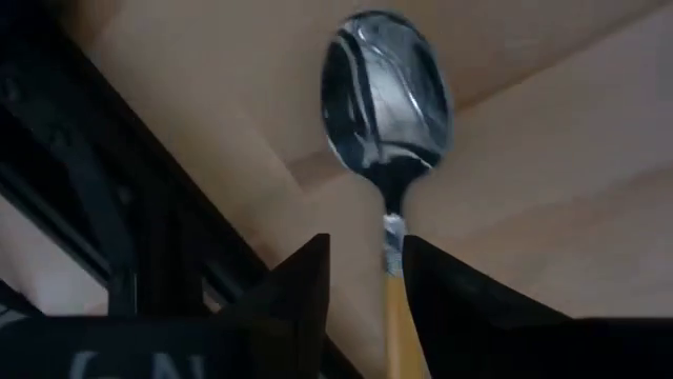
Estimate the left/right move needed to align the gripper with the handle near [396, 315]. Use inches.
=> My estimate is 0.6 in right.
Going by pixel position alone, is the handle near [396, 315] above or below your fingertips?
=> The handle near [396, 315] appears below the fingertips in the picture.
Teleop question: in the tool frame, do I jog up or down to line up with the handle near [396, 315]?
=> The gripper should go down.
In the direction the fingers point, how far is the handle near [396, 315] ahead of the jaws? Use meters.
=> I'd say 0.027 m.
